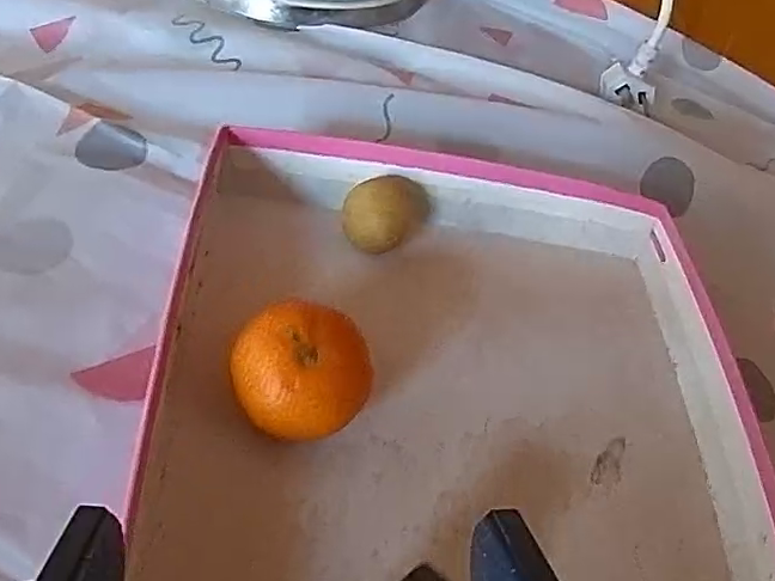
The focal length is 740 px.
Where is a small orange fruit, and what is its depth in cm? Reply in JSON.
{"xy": [297, 365], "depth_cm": 19.8}
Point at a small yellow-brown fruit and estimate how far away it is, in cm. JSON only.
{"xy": [383, 209], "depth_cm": 26.4}
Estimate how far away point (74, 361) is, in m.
0.227
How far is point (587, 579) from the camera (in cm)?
19.7
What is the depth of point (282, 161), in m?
0.276
